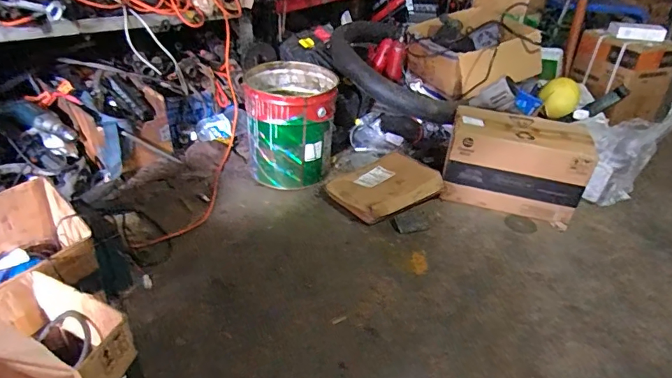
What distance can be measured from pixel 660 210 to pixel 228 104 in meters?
1.535

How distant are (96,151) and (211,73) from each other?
0.568 m

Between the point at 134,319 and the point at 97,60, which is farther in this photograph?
the point at 97,60

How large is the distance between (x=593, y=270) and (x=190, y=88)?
1444 mm

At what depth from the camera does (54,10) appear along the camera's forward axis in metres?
1.191

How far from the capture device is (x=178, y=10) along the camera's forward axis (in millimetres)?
1431

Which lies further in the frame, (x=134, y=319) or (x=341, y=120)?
(x=341, y=120)

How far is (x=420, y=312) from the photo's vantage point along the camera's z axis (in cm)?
105.0

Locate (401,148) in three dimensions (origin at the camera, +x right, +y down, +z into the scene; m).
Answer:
(0.245, -0.152, 1.663)

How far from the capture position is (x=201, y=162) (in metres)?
1.552

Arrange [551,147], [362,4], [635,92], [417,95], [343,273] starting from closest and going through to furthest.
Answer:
[343,273] < [551,147] < [417,95] < [635,92] < [362,4]

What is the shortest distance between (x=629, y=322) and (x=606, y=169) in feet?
1.782

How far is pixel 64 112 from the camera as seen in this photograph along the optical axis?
1396 mm

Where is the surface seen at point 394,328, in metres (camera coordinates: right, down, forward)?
(0.134, 0.317, 1.009)

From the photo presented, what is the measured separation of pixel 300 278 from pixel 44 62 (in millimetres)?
1181

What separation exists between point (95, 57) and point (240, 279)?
100.0 centimetres

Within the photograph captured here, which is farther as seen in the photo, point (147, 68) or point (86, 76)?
point (86, 76)

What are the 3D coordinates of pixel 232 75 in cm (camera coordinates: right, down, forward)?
(-38.6, -42.1, 165.3)

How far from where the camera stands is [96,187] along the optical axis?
1.332 meters

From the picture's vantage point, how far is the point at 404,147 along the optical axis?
1.687 m

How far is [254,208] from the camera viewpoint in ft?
4.586

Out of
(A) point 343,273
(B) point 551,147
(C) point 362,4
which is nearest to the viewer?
(A) point 343,273

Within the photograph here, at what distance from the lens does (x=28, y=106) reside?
4.415ft
